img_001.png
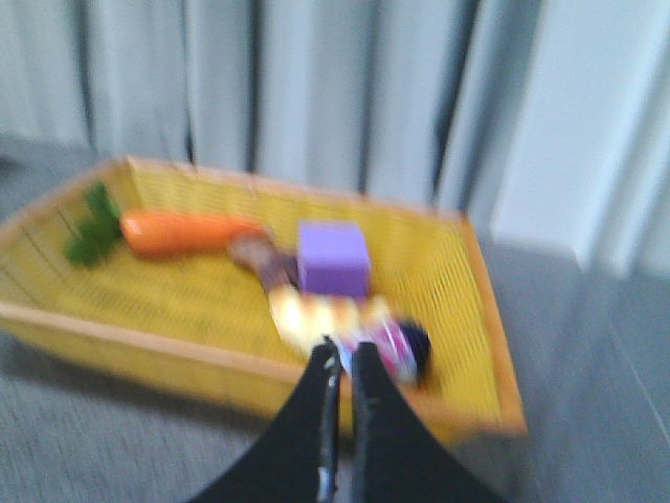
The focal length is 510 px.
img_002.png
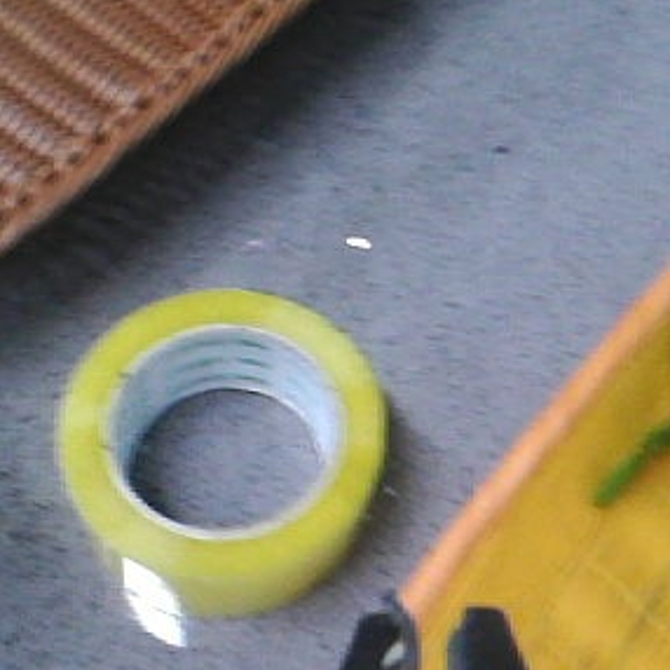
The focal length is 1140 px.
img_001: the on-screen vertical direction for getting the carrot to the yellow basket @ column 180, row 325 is down
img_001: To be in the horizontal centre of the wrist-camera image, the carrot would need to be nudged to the right.
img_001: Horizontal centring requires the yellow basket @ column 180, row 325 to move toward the right.
